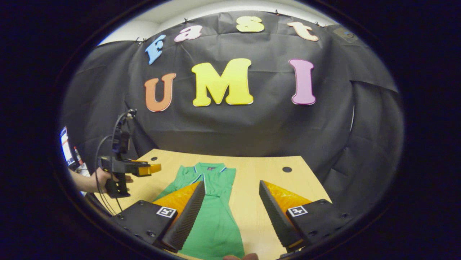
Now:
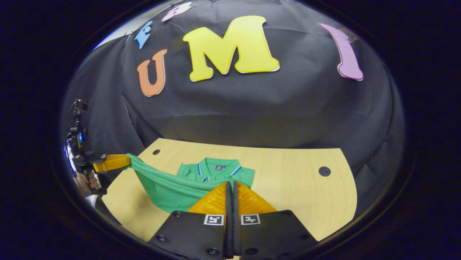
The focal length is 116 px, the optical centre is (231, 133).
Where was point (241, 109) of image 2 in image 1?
[226, 128]
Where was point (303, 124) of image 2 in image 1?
[268, 138]
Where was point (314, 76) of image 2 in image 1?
[275, 106]
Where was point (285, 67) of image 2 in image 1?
[257, 100]
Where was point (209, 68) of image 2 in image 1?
[208, 98]
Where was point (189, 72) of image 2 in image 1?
[193, 98]
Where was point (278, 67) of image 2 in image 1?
[252, 101]
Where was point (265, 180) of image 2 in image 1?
[244, 174]
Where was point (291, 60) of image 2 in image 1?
[261, 95]
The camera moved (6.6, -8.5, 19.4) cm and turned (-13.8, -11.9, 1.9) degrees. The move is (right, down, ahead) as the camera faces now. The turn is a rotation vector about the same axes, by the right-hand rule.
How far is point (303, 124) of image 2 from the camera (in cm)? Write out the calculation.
Match in image 1: (268, 138)
Lens distortion: too large to triangulate
Depth by eye ≈ 37.0 cm
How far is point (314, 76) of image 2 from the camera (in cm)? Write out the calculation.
Match in image 1: (275, 106)
Lens distortion: too large to triangulate
Depth by eye ≈ 25.5 cm
